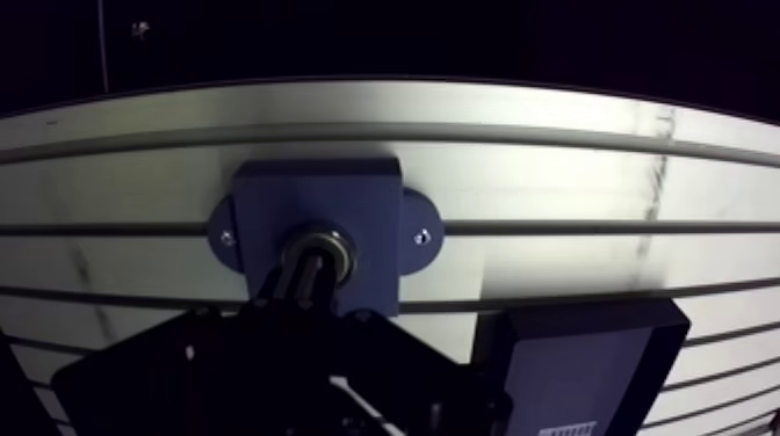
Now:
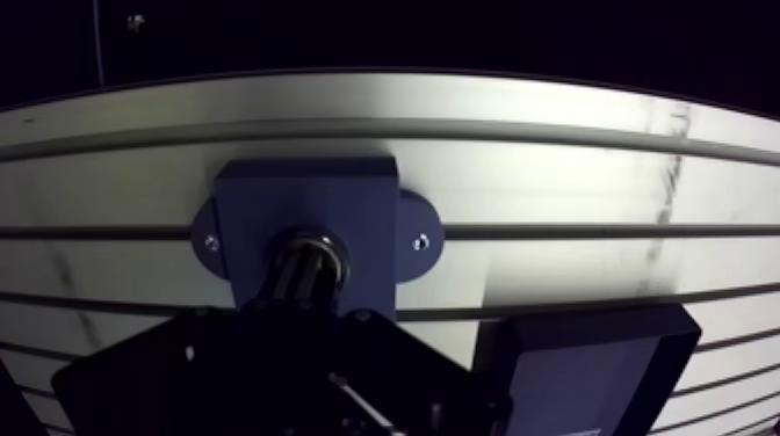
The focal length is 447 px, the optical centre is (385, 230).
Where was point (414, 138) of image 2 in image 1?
[417, 140]
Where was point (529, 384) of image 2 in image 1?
[526, 375]
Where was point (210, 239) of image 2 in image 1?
[225, 234]
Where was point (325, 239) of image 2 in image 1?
[335, 234]
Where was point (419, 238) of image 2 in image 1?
[421, 233]
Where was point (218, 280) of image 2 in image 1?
[233, 273]
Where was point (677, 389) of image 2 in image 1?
[667, 383]
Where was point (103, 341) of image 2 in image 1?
[118, 335]
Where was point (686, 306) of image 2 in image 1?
[676, 300]
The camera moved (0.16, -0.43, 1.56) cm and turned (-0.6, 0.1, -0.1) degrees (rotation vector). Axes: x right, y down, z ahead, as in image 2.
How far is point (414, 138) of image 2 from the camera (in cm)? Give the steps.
Same point in image 1: (417, 140)
Lens distortion: small
With the camera's turn undone = (417, 140) rotated by (0.6, -0.1, 0.1) degrees = (416, 135)
Shift in y = 135 - 138 = -3 px, too small to triangulate
Estimated depth ≈ 19.0 cm
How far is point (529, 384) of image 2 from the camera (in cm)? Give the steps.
Same point in image 1: (526, 375)
Lens distortion: too large to triangulate
Estimated depth ≈ 25.5 cm
